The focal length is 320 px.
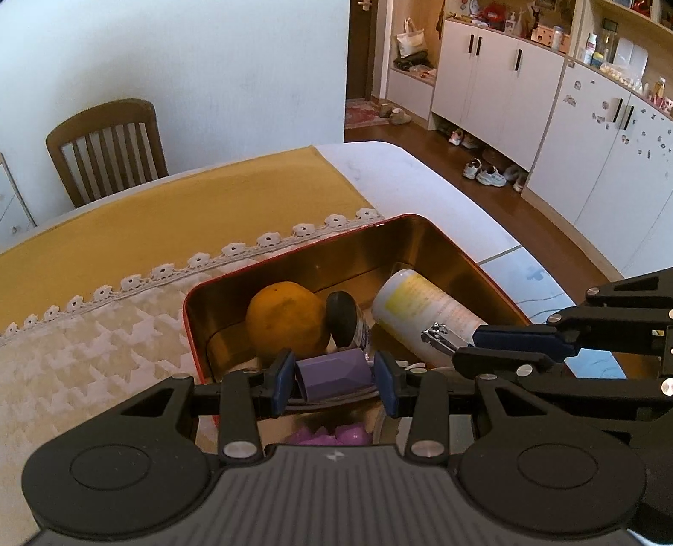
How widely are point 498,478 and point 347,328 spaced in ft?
0.458

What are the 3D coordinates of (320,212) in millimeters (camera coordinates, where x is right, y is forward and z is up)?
(-17, 328, 63)

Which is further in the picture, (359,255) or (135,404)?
(359,255)

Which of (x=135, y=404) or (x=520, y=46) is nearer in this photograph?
(x=135, y=404)

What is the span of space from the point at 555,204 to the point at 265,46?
170.6cm

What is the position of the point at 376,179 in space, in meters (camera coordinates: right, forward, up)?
(0.049, 0.381, 0.115)

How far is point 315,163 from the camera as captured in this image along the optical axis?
396mm

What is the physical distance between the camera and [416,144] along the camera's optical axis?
2.162 m

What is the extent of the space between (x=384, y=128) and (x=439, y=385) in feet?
8.426

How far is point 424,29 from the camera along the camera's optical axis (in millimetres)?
2114

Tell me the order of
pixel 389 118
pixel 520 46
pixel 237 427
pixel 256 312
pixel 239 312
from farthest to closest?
pixel 389 118
pixel 520 46
pixel 239 312
pixel 256 312
pixel 237 427

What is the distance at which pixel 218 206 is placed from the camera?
1.081 ft

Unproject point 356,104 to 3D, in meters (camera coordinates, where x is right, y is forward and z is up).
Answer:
(0.184, 2.624, 1.543)

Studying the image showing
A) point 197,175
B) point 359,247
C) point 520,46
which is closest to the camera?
point 359,247

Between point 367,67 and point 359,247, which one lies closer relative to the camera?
point 359,247

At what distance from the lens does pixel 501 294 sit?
18.5 cm

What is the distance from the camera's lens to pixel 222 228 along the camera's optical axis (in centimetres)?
30.5

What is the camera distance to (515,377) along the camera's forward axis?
111mm

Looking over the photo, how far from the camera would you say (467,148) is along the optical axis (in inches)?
83.70

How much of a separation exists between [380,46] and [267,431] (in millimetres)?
3006

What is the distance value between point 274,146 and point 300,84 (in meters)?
0.257

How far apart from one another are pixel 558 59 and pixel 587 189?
73.9cm

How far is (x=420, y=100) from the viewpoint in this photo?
2.280m
